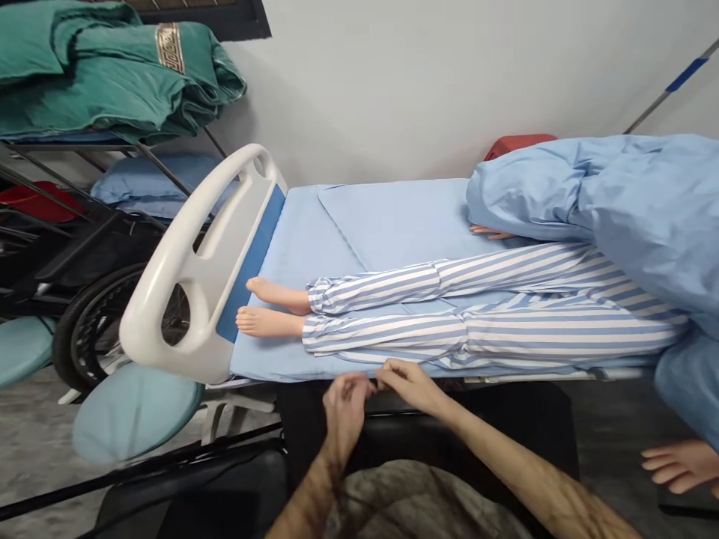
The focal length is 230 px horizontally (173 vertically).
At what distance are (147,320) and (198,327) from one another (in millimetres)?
119

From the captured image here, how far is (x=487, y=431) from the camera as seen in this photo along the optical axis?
0.949 ft

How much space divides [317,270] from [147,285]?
0.380m

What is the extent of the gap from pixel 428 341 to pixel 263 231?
2.022ft

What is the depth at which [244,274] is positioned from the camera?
617 mm

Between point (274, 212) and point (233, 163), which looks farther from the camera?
point (274, 212)

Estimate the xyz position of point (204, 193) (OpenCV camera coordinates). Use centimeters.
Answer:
(-32.8, -21.2, 50.2)

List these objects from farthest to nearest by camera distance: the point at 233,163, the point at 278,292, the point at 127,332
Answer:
1. the point at 233,163
2. the point at 278,292
3. the point at 127,332

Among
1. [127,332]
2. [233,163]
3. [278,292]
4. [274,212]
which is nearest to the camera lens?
[127,332]

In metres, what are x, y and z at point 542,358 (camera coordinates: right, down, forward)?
(0.365, 0.233, 0.458)

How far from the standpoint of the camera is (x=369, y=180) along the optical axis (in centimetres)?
140.6

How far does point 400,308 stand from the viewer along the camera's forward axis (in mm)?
581

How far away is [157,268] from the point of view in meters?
0.391

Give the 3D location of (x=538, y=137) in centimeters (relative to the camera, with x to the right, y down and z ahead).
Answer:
(81.6, -79.7, 105.5)

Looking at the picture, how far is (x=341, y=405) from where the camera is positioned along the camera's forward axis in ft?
1.103

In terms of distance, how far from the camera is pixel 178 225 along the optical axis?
43.8cm

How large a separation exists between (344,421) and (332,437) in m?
0.033

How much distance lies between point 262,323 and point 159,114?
33.48 inches

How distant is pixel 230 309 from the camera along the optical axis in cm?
55.4

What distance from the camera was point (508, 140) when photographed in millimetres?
1009

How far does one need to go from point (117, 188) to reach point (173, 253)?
1217 millimetres

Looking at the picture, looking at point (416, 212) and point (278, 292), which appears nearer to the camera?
point (278, 292)

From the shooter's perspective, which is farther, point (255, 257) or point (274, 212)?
point (274, 212)
